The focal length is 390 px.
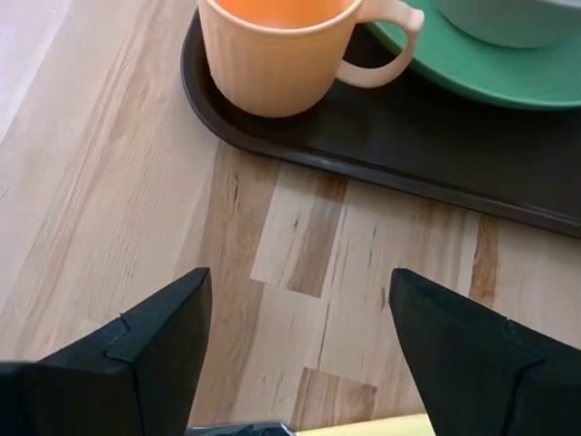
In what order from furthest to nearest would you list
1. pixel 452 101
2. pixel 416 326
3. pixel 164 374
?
pixel 452 101 > pixel 416 326 > pixel 164 374

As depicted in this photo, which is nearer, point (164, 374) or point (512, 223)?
point (164, 374)

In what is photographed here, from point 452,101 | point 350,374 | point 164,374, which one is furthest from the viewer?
point 452,101

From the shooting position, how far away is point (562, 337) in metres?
0.24

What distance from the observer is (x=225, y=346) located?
224 mm

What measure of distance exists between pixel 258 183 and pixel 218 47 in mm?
84

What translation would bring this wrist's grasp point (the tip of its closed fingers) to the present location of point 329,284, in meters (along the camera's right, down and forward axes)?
(0.019, 0.020, 0.130)

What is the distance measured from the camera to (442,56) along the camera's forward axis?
27.6 cm

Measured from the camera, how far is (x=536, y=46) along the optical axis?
27.8 centimetres

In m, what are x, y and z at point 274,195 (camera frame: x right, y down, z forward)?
(-0.011, -0.014, 0.251)

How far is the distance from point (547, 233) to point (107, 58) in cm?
31.7

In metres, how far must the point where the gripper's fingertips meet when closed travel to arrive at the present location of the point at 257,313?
0.13

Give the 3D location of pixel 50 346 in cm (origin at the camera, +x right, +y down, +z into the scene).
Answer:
(-13.7, 7.4, 21.5)

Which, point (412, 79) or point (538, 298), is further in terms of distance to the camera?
point (412, 79)

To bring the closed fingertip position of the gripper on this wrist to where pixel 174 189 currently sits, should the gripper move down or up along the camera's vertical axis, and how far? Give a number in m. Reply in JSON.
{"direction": "up", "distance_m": 0.038}

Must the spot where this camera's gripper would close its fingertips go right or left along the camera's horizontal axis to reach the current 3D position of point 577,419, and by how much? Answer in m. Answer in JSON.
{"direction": "right", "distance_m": 0.033}

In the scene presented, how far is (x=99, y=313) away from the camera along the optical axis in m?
0.22

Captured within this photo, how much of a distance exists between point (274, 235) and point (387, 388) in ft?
0.36

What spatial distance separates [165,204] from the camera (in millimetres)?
243

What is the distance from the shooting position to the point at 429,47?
0.28 metres

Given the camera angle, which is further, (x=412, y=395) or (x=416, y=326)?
(x=412, y=395)

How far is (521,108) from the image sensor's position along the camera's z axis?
256 millimetres

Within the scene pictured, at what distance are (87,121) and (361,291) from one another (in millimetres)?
207

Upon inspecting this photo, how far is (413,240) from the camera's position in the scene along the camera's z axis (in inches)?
9.88

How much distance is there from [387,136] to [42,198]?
225mm

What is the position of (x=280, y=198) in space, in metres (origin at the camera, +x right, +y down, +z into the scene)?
(-0.007, -0.013, 0.251)

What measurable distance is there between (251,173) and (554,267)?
20.2 centimetres
